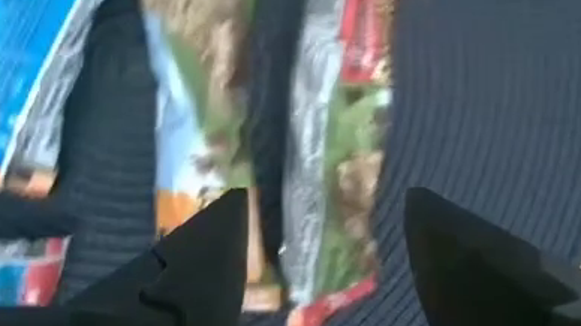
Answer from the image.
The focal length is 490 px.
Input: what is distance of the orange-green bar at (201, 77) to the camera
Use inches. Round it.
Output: Approx. 6 inches.
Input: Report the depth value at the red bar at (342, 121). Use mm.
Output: Approx. 150 millimeters.
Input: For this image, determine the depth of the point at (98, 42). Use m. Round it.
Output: Approx. 0.15 meters.
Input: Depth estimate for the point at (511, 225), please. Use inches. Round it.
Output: Approx. 8 inches.
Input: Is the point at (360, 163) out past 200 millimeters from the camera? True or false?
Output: False.
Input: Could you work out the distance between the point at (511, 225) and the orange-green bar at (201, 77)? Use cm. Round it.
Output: Approx. 13 centimeters.
